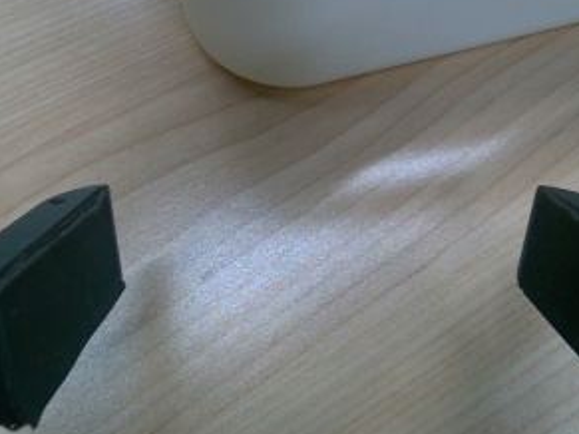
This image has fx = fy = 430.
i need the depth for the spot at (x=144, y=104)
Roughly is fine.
Roughly 13 cm.
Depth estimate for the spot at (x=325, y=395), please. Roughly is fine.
Roughly 10 cm.
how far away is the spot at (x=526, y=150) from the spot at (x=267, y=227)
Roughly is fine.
Roughly 8 cm.
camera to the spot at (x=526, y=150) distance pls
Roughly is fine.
Roughly 13 cm.
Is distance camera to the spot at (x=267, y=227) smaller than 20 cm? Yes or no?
Yes.
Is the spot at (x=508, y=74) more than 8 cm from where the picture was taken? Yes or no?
Yes.
